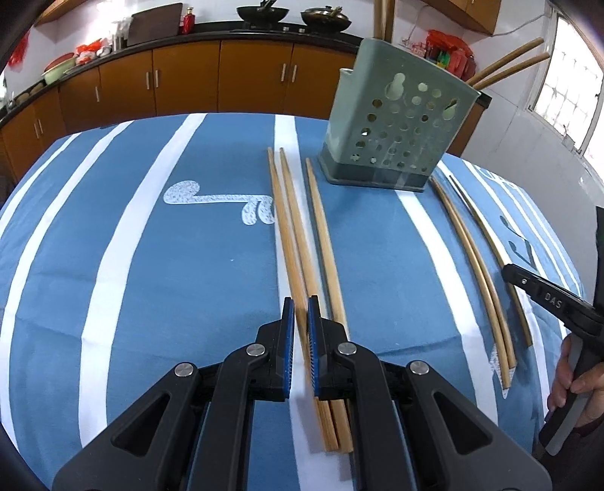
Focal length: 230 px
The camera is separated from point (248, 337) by 12.0 cm.
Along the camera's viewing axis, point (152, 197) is 17.1 cm out.
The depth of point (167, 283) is 12.9 cm.
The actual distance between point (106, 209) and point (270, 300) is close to 17.0 cm.
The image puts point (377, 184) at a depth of 23.0 cm.
